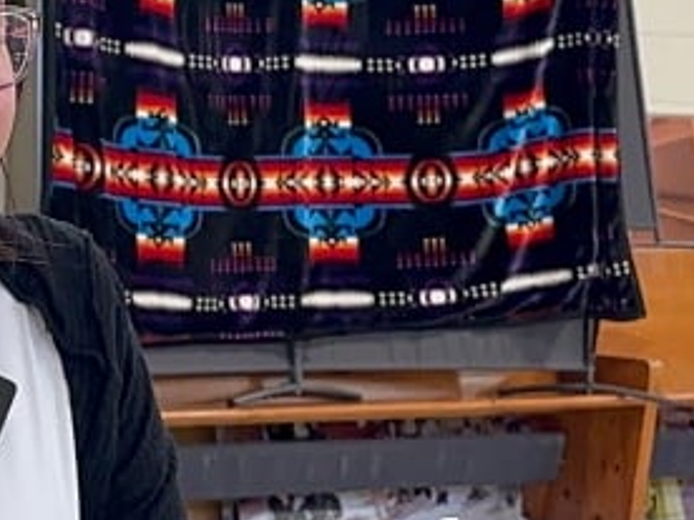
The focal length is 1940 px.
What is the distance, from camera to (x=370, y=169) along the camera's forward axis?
5.29 metres

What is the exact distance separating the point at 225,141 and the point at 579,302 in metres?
1.13

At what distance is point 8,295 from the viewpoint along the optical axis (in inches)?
64.7

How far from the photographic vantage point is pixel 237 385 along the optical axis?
5278mm

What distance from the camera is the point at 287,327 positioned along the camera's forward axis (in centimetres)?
521

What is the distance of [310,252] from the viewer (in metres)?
5.21

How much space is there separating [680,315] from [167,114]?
175 centimetres

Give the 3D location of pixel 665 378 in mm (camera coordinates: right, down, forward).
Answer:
(927, 344, 5766)

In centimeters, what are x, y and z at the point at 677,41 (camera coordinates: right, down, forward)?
(107, -71, 637)

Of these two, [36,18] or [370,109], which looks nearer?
[36,18]

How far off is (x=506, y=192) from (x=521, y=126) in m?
0.19

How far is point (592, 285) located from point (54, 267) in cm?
392

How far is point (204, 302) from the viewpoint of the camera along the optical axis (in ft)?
16.7

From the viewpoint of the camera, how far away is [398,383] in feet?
18.1

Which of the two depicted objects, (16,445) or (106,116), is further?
(106,116)

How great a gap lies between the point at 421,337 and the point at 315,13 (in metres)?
0.95

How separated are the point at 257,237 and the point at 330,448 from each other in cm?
65

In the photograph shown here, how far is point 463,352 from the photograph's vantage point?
5.50m

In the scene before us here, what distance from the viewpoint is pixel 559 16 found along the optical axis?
540 centimetres

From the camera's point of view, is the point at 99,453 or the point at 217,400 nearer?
the point at 99,453

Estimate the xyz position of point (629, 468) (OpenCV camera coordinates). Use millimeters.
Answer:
(799, 590, 5590)
